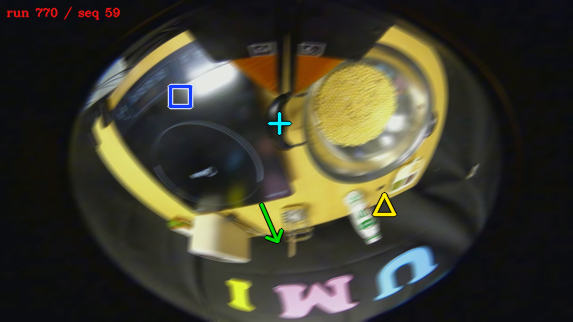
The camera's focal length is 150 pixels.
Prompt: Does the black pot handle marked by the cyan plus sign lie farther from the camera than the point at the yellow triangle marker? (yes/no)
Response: no

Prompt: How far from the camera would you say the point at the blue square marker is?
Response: 128 millimeters

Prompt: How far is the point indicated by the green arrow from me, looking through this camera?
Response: 643 millimeters

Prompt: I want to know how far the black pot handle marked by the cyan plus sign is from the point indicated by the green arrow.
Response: 742 millimeters

